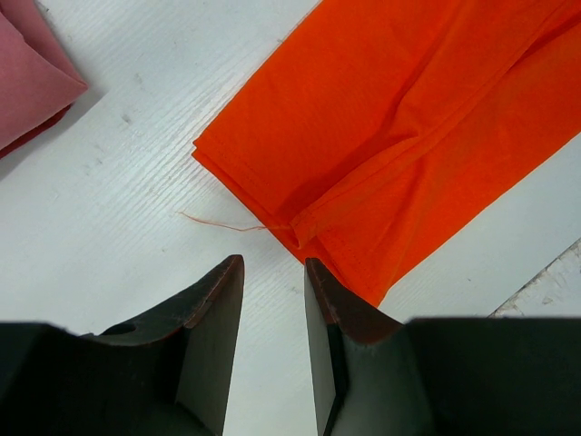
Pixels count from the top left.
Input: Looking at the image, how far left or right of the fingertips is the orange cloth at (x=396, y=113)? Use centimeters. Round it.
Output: 9 cm right
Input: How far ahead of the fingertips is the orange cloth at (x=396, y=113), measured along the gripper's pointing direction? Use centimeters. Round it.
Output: 15 cm
